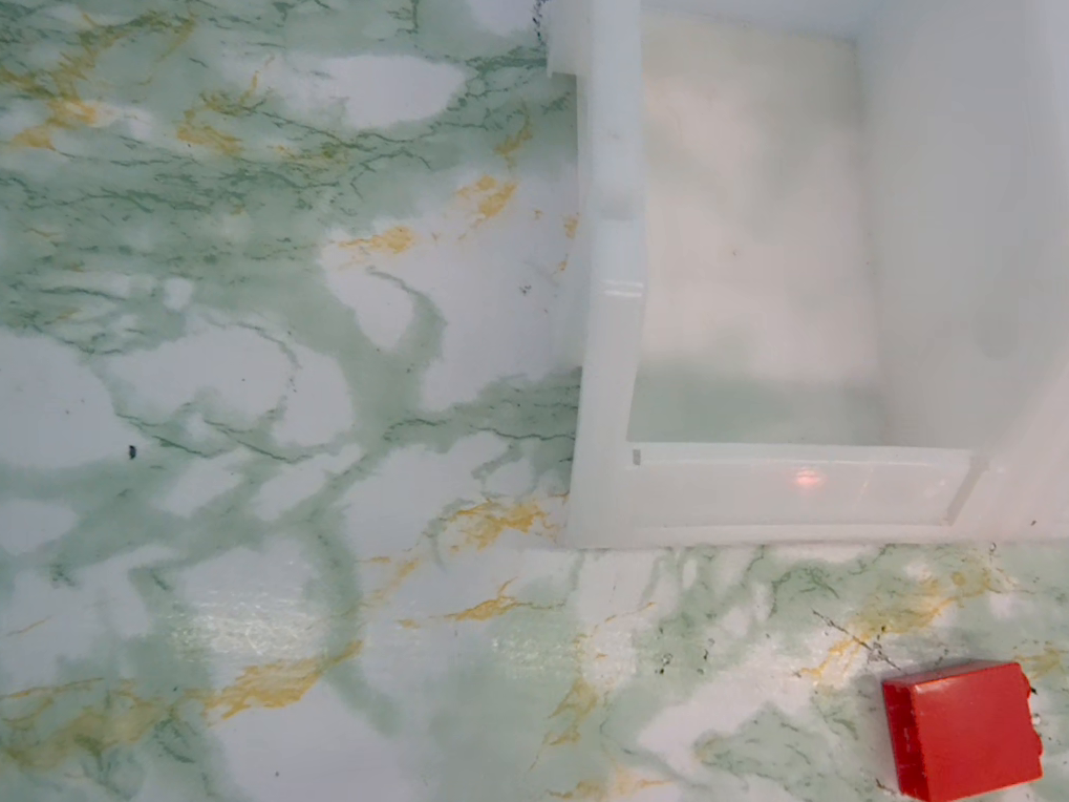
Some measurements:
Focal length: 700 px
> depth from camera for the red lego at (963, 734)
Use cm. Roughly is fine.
Somewhere near 20 cm.
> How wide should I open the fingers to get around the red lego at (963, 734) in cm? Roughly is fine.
It's about 4 cm across.
